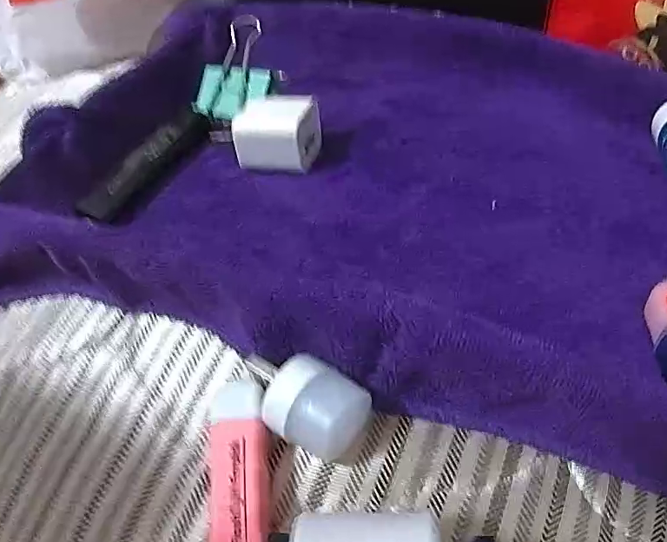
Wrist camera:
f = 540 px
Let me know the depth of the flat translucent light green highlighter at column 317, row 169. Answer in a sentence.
I can't tell, because I don't see any flat translucent light green highlighter.

